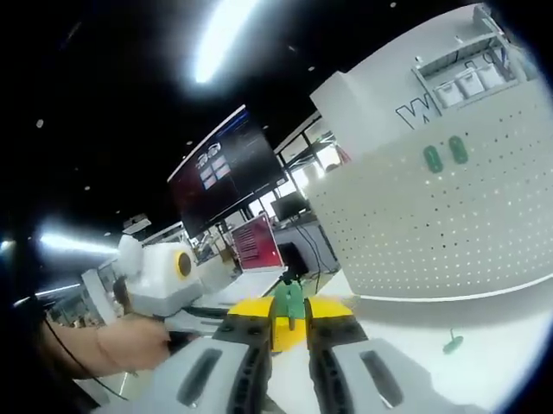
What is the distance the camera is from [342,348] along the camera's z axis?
55 mm

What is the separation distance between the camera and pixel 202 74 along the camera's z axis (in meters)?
1.290

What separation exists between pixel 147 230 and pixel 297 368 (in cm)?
616.2

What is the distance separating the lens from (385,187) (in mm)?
308

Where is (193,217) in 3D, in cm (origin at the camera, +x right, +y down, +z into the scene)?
(-46.2, 2.9, 80.8)

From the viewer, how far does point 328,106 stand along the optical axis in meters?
2.593

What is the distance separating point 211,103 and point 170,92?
26.92 inches

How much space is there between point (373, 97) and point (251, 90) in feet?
5.879

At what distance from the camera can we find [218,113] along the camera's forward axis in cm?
230.6

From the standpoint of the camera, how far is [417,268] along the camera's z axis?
12.11 inches

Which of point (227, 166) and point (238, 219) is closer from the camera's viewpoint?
point (227, 166)

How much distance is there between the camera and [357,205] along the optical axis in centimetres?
37.5

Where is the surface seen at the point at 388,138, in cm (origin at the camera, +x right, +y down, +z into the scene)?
(147.4, -108.0, 223.7)

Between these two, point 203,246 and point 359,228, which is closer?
point 359,228

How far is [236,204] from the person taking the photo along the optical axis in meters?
0.714

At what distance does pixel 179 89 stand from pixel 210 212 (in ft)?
5.911

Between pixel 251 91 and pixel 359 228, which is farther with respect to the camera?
pixel 251 91
